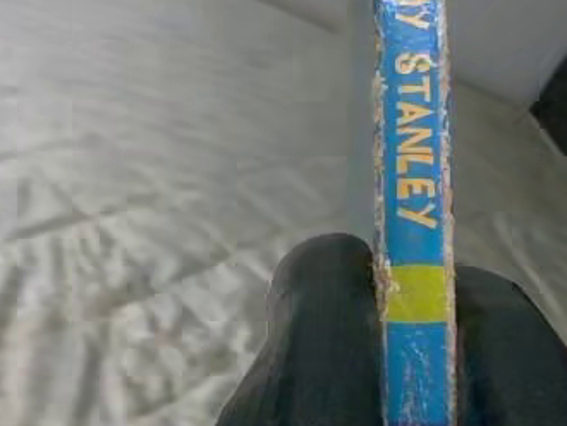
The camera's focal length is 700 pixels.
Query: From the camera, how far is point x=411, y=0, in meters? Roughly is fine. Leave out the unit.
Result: 0.08
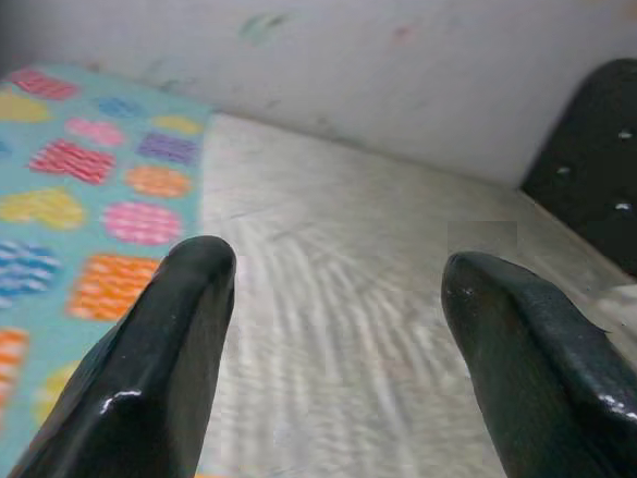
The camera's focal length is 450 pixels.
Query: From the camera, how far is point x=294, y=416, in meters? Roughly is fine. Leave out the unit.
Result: 0.52
